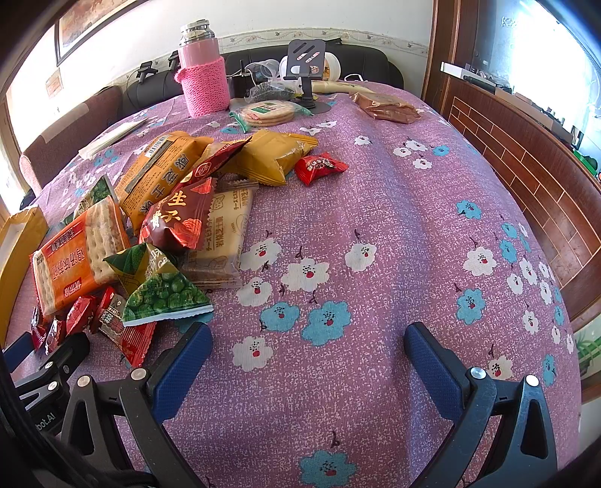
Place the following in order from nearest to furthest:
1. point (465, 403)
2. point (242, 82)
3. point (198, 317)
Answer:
point (465, 403) → point (198, 317) → point (242, 82)

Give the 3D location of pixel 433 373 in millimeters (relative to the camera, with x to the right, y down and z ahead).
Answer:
(48, 43, 70)

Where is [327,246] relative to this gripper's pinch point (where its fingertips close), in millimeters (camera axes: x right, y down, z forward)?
(12, -44, 11)

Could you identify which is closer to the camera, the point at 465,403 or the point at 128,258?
the point at 465,403

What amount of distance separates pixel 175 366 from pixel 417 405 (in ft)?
0.335

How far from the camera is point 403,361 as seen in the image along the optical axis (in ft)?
0.312

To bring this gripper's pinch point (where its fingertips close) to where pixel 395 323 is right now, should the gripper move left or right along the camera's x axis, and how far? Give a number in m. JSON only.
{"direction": "right", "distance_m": 0.044}

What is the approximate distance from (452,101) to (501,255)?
1183 millimetres

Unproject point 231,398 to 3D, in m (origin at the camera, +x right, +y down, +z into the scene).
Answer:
(-0.035, 0.065, 0.090)

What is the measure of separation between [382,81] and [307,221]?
54.50 inches

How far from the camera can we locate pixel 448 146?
0.211 m

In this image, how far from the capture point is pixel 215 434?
0.252 feet

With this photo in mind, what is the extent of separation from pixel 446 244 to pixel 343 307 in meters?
0.084

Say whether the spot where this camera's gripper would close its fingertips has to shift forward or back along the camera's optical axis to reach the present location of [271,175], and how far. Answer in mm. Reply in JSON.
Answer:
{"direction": "forward", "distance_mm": 36}

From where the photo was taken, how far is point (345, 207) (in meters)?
0.157

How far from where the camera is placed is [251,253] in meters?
0.139

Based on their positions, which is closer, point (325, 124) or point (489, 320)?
point (489, 320)

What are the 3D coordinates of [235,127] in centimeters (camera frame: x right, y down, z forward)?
(-9.3, -17.1, 25.7)

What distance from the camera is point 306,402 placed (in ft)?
0.289

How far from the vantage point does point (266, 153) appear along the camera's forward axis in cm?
16.5

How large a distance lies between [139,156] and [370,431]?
0.878 feet

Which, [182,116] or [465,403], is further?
[182,116]

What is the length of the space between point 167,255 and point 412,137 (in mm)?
270

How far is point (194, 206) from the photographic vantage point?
0.119m

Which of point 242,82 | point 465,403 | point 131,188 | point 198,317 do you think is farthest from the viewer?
point 242,82

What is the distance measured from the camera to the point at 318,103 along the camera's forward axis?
32.0cm

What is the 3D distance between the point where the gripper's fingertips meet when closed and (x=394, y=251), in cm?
6.7
